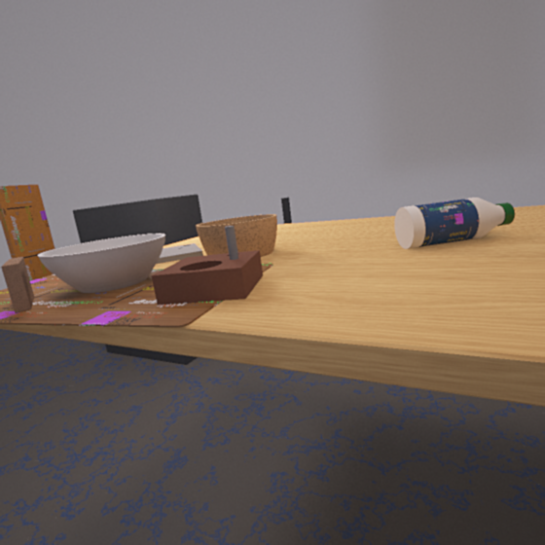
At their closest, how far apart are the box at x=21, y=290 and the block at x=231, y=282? 16.2 centimetres.
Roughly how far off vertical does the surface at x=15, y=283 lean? 0°.
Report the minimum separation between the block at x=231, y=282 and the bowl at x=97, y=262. 5.1 centimetres.
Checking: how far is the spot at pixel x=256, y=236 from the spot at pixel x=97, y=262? 21.7 centimetres.
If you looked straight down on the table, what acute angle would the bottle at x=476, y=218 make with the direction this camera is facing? 85°.
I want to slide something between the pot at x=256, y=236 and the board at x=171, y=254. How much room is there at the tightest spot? 2.5 centimetres.
